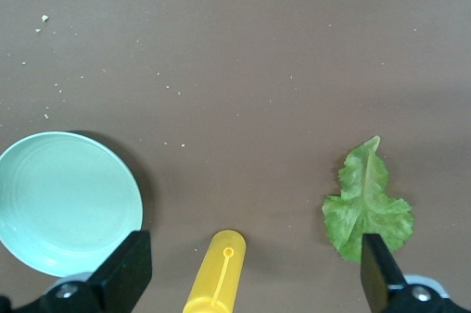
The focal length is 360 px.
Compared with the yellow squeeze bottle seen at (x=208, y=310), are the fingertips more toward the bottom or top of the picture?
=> Top.
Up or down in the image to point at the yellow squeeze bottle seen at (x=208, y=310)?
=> down
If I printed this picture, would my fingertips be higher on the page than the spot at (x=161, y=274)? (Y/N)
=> Y.
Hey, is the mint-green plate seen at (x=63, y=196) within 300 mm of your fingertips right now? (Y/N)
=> N.
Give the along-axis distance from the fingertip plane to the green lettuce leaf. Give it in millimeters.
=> 288
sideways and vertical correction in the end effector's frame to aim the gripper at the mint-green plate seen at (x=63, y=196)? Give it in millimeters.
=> 276 left / 88 down
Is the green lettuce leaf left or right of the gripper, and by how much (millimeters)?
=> 115 right
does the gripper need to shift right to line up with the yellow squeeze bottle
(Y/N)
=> N.
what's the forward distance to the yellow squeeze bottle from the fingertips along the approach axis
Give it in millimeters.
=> 160
